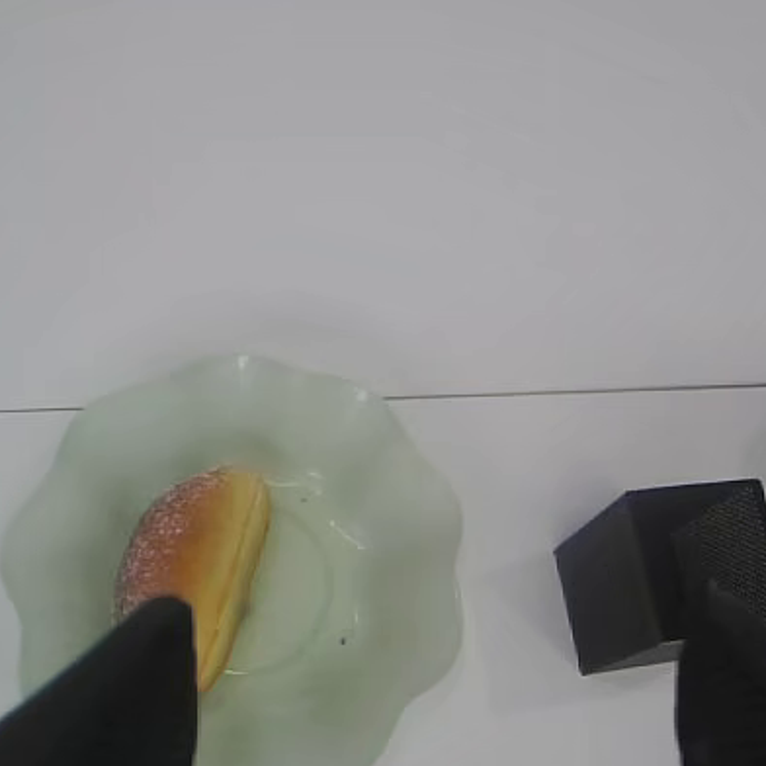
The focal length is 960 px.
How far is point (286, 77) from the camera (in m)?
0.65
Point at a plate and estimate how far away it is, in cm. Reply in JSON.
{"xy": [382, 657], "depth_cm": 48.6}
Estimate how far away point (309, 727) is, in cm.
46.7
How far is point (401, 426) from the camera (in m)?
0.51
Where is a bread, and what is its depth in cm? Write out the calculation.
Pixel: (194, 553)
Edge pixels: (127, 548), (250, 589)
Size in pixels = sqrt((250 - 127)^2 + (589 - 548)^2) = 130 px
Real size ≈ 6.2 cm
Distance = focal length * real size / size in pixels = 960 * 6.2 / 130 = 45.8 cm
